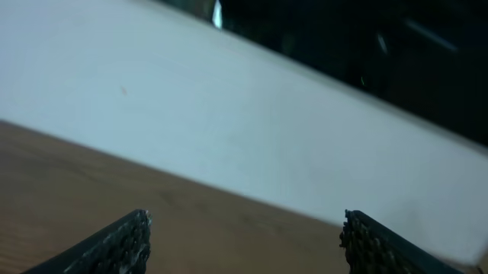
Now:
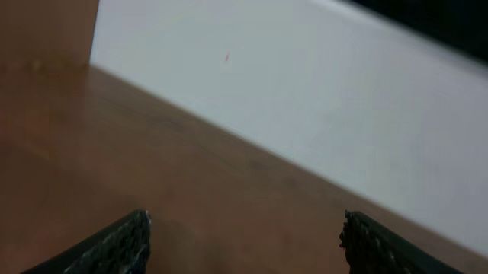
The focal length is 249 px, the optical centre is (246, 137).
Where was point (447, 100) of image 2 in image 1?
[323, 113]
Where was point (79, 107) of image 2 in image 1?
out of view
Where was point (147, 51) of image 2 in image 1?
[25, 84]
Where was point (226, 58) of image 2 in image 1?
[122, 88]
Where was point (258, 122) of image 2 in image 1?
[164, 148]
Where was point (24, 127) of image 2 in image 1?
out of view
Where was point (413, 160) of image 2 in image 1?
[306, 165]
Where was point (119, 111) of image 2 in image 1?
out of view
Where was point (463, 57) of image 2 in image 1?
[329, 78]
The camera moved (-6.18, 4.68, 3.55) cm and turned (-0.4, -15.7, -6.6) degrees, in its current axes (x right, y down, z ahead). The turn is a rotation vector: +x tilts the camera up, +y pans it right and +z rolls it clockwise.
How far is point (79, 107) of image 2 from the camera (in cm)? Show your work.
In image 1: out of view, so can't triangulate
Estimated depth ≈ 46.1 cm
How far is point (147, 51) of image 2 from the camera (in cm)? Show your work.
In image 1: (25, 84)
Lens distortion: small
Corrected for the turn = (25, 84) rotated by (0.4, 15.7, 6.6) degrees = (131, 74)
Disparity in y = 74 - 51 = 23 px
Pixels from centre = 74 - 137 = -63 px
Depth = (focal length * move down - pixels from centre * move ahead) / disparity = (249 * 4.68 - (-63) * 3.55) / 23 = (1165.32 - (-223.65)) / 23 = 1388.97 / 23 = 60.4 cm
